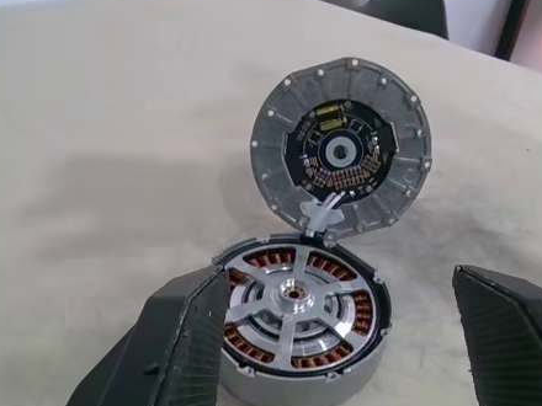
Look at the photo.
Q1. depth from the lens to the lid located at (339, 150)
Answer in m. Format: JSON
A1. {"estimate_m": 0.24}

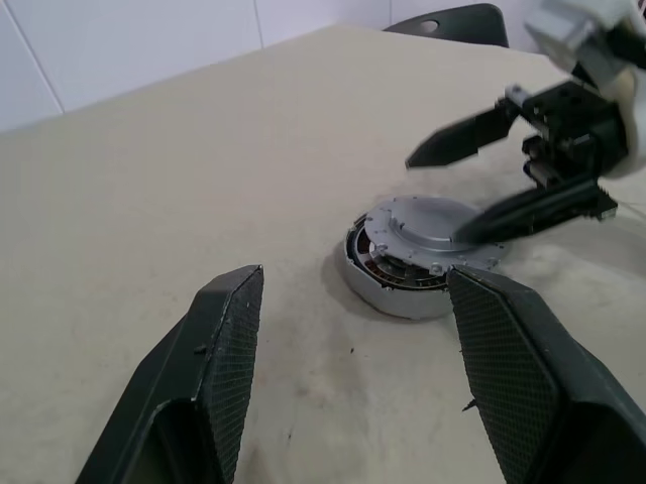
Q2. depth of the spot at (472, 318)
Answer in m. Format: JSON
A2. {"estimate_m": 0.09}

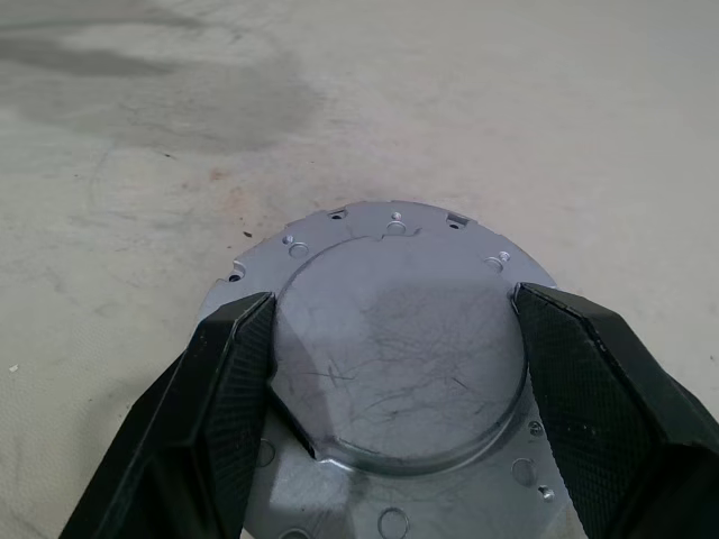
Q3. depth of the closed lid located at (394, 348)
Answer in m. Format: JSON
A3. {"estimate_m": 0.10}

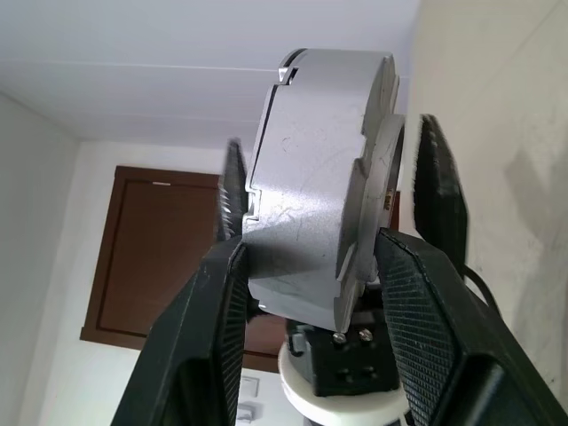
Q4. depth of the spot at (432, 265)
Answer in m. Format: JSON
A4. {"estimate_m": 0.07}

